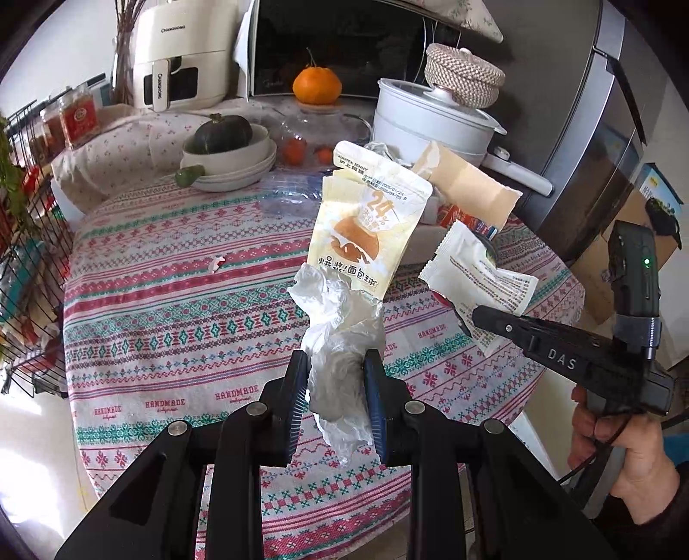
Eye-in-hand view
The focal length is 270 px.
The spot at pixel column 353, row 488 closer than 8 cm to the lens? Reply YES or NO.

NO.

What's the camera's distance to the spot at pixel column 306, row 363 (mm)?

113 mm.

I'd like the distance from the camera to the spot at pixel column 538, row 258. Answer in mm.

385 mm.

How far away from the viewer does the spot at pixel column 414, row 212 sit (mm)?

199 mm.

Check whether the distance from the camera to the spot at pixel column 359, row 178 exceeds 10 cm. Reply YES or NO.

YES.

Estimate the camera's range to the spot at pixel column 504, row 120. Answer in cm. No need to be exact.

47 cm.

